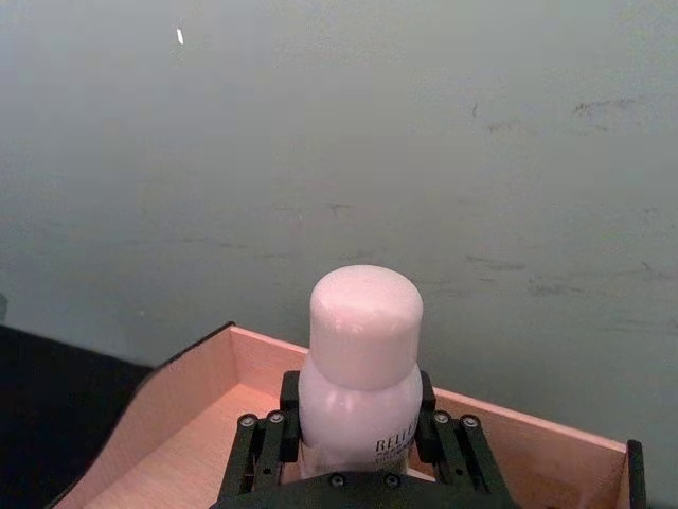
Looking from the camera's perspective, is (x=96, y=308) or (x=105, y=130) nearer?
(x=105, y=130)

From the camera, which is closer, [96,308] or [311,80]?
[311,80]

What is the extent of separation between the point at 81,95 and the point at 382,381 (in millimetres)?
446

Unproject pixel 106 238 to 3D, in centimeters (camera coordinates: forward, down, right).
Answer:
(48.3, -1.9, -26.7)

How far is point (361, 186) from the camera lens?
322mm

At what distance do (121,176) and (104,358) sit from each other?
269 mm

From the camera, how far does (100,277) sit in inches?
20.30

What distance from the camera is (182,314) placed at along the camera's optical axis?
18.58 inches

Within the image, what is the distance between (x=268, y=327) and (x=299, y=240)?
10.7cm

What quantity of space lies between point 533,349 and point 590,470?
4.40 inches

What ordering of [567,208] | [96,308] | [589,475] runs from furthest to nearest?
[96,308] > [567,208] > [589,475]

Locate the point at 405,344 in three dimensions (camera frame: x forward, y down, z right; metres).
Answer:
(0.118, 0.025, 0.020)

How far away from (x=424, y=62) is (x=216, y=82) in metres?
0.172

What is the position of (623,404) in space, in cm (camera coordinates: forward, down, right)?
(29.7, 10.8, 20.6)

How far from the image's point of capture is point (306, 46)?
299 mm

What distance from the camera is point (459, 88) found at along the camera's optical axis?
26.7cm

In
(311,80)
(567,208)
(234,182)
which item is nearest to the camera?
(567,208)

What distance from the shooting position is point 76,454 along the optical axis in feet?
1.319

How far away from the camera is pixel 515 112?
25.9cm

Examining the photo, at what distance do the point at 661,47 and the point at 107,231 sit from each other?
0.513m

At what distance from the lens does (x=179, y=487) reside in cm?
25.8

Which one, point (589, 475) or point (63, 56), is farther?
point (63, 56)

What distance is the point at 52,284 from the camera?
22.45 inches
